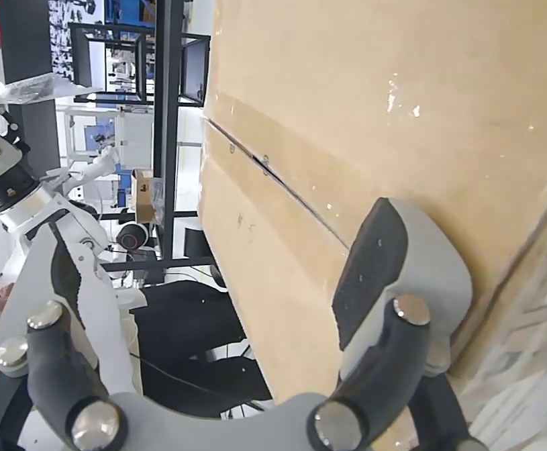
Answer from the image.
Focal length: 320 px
In this image, which is closer: the spot at pixel (44, 38) or the spot at pixel (19, 164)?
=> the spot at pixel (19, 164)
what's the real distance the spot at pixel (19, 164) to the spot at pixel (17, 352)
(Unit: cm)
=> 41.0cm
7cm — is the spot at pixel (429, 267) closer than that to the camera? (Y/N)
=> N
distance from camera to the spot at pixel (17, 352)? (Unit: cm)
=> 7.0cm
What's the range from the camera to the spot at pixel (452, 278)? (Unit: cm)
=> 8.7cm
